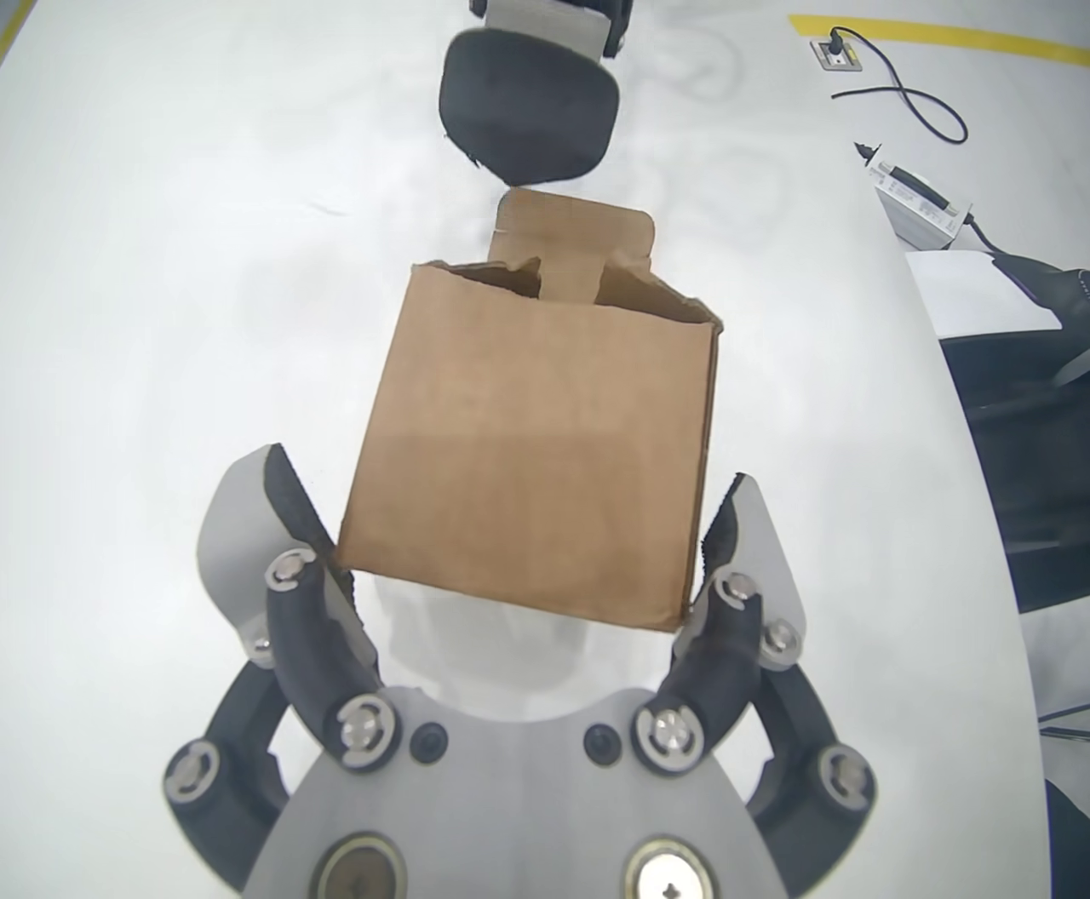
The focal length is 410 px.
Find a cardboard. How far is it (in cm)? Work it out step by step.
Pixel: (535, 444)
Edges: (385, 368), (707, 435)
Span in pixels = sqrt((707 - 385)^2 + (435 - 368)^2) = 329 px
Physical span ≈ 8.3 cm
Depth = focal length * physical span / span in pixels = 410 * 8.3 / 329 = 10.3 cm
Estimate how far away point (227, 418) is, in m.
0.182
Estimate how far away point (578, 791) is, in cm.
5.2
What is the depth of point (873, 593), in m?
0.165
